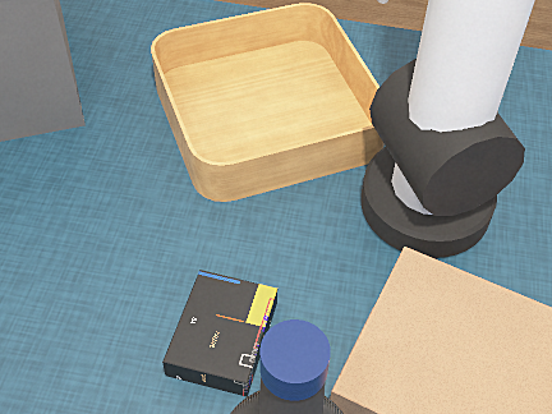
The distance between the lens and the box at <221, 332> is 25.1 inches.
The direct distance between the bin at <265, 100> and point <544, 36> works out to 52.6 inches.
The range from the camera to the bin at <265, 100> is 33.2 inches.
The distance separating the box at <221, 332> and point <390, 173> is roughly 9.1 inches.
Of point <199, 182> and point <544, 36>, the more remote from the camera is point <544, 36>.
